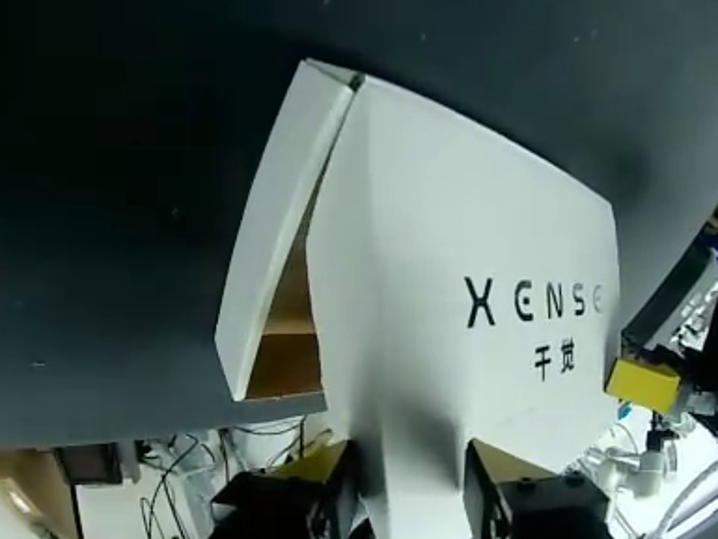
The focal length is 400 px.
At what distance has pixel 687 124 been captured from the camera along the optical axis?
0.263m

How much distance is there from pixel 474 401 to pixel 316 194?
0.296 ft

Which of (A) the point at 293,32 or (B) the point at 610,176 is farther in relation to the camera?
(B) the point at 610,176

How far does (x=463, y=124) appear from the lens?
0.128 meters

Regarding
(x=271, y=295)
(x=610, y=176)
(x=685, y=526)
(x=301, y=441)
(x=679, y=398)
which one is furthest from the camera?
(x=685, y=526)

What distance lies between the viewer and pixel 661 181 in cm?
30.8

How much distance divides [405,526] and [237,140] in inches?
5.87

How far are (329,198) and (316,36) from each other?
0.209ft

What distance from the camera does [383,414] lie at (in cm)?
10.7

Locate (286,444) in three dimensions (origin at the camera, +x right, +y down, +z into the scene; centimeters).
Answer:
(-25.5, 57.2, 120.1)

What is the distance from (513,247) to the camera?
146mm

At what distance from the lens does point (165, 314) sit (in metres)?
0.168

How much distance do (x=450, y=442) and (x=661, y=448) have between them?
1.490 meters

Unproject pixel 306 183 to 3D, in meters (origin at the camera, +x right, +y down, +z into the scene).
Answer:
(-0.016, -0.027, 0.119)

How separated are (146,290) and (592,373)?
25.0 centimetres

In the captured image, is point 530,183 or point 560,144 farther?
point 560,144

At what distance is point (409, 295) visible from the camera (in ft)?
0.369

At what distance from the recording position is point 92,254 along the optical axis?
0.437ft

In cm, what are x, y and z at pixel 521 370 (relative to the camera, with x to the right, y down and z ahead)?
(6.7, 4.2, 15.1)

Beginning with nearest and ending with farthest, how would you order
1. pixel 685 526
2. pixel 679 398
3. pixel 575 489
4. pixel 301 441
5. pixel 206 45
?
pixel 575 489 < pixel 206 45 < pixel 679 398 < pixel 301 441 < pixel 685 526

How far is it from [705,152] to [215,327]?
52.8 cm

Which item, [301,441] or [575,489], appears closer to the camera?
[575,489]

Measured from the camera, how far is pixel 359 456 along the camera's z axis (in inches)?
4.52
